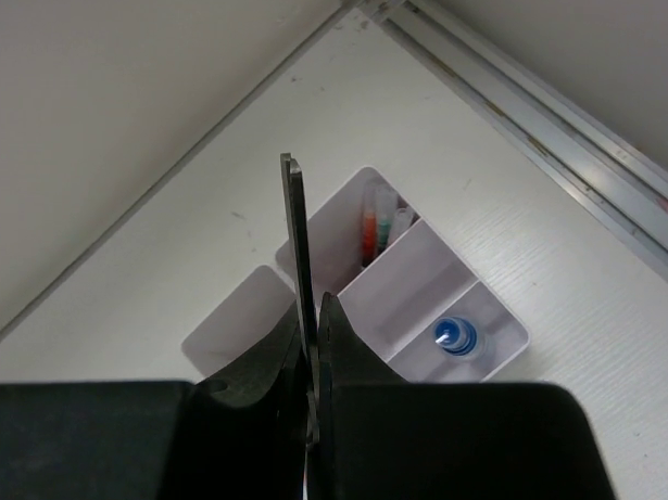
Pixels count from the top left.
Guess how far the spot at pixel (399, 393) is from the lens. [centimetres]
3.3 centimeters

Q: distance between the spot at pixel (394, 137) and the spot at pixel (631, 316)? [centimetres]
25.9 centimeters

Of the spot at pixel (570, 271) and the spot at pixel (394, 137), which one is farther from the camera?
the spot at pixel (394, 137)

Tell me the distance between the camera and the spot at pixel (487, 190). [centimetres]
38.4 centimeters

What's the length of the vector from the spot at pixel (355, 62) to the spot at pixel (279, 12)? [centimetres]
10.8 centimeters

